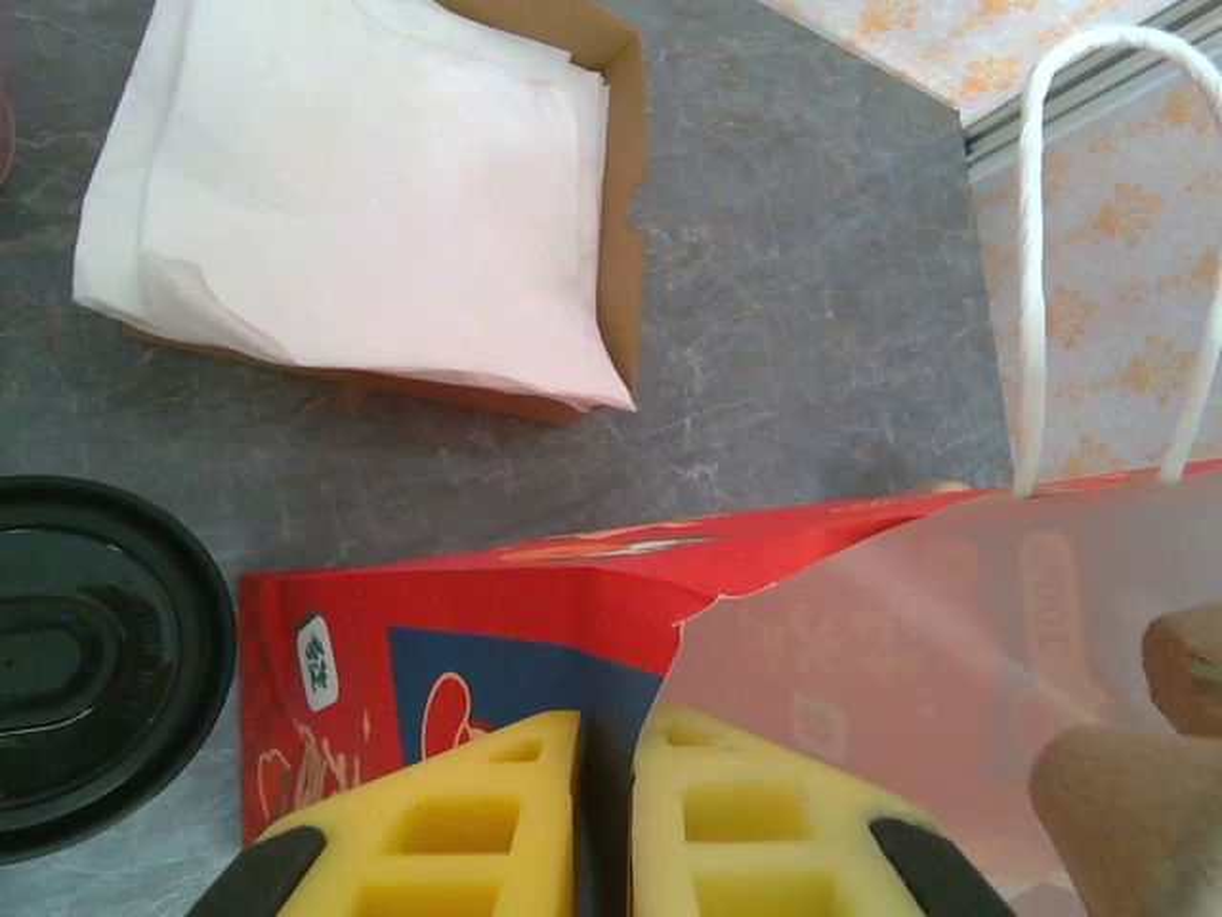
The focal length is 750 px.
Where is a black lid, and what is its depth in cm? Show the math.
Position in the image: (117, 606)
Endpoints: (118, 490), (118, 818)
Apparent size = 818 − 490 = 328 px
True size ≈ 8.0 cm
Distance = focal length × true size / apparent size = 750 × 8.0 / 328 = 18.3 cm
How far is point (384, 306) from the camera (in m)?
0.30
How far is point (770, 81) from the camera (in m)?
0.56
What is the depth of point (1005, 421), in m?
0.65
